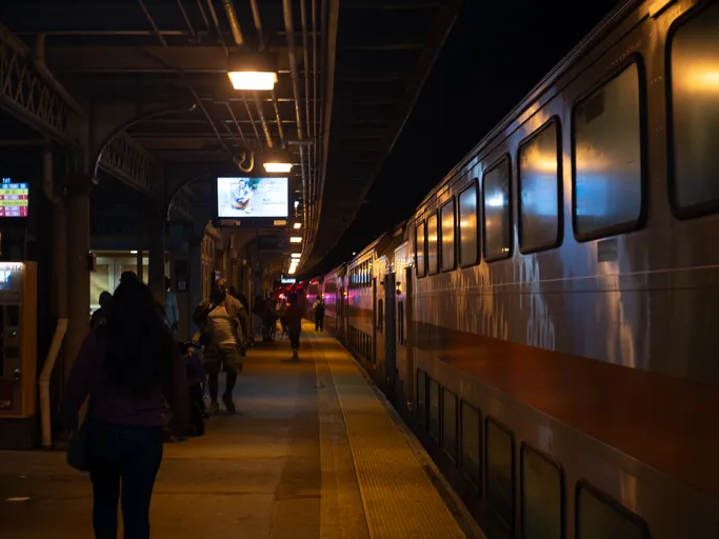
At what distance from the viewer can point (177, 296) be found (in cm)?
2253

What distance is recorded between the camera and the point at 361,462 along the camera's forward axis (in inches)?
346

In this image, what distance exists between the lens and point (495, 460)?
224 inches

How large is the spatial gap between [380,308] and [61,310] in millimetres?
6481

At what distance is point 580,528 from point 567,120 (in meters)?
1.78

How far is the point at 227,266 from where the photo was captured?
102ft

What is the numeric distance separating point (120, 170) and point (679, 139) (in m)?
12.6

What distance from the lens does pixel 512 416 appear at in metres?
5.03

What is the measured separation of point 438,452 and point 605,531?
563 centimetres

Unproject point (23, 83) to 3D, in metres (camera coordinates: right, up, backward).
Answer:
(-3.63, 2.01, -9.78)

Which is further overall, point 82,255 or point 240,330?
point 240,330

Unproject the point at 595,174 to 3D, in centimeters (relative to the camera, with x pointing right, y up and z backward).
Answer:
(96, 39, -363)

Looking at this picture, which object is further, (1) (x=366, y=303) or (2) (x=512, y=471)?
(1) (x=366, y=303)

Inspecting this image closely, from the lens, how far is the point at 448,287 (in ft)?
24.7

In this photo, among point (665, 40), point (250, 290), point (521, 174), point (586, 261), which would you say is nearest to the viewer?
point (665, 40)

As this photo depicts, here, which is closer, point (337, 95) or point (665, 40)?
point (665, 40)

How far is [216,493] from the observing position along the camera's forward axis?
7.61 meters

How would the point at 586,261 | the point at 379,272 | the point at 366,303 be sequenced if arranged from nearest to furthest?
the point at 586,261, the point at 379,272, the point at 366,303

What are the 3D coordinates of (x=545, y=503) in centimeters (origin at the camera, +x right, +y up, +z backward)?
(90, -113, -432)

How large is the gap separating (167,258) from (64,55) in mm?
11420

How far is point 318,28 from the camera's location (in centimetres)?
993

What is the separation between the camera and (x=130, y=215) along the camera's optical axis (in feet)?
69.8

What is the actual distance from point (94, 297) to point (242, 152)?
9878mm
